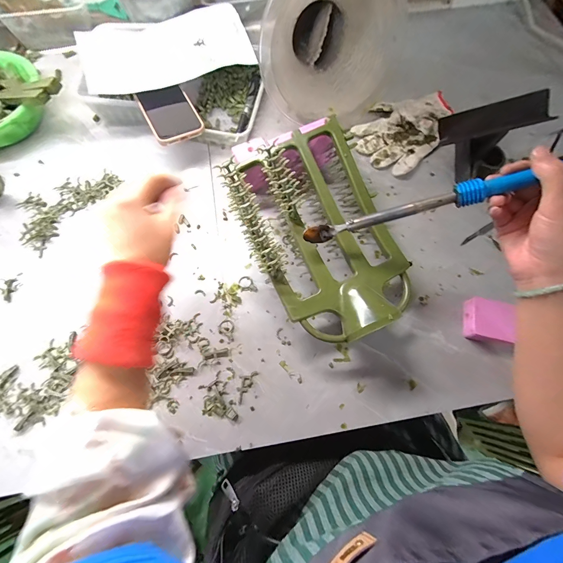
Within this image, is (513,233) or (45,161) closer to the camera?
(513,233)

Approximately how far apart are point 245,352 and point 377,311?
186 millimetres

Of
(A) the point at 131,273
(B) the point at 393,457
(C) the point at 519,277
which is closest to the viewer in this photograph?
(A) the point at 131,273

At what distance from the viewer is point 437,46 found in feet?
2.207

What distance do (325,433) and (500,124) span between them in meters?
0.499

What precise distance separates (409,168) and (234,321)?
0.393 metres

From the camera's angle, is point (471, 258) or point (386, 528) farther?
point (471, 258)

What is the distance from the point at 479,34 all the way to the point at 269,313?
799 mm

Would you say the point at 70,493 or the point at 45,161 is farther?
the point at 45,161

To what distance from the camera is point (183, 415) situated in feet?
1.202

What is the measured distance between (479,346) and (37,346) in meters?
0.617

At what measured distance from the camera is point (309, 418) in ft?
1.194

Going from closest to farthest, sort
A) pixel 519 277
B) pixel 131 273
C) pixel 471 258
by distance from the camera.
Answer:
1. pixel 131 273
2. pixel 519 277
3. pixel 471 258

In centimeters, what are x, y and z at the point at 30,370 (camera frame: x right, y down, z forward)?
(-34.2, 12.1, 38.3)

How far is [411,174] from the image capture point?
1.590 ft

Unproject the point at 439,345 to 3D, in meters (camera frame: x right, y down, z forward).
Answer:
(0.222, 0.089, 0.394)

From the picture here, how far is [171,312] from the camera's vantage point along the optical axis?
0.409 meters

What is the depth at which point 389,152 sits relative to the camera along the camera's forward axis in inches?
19.78

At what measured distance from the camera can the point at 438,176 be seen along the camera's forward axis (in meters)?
0.491

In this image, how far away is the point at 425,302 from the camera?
41.3cm

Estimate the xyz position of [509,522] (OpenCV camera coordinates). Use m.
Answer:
(0.160, 0.169, 0.197)

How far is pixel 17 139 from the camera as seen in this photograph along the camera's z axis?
0.491 m

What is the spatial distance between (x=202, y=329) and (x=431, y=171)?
0.469 meters
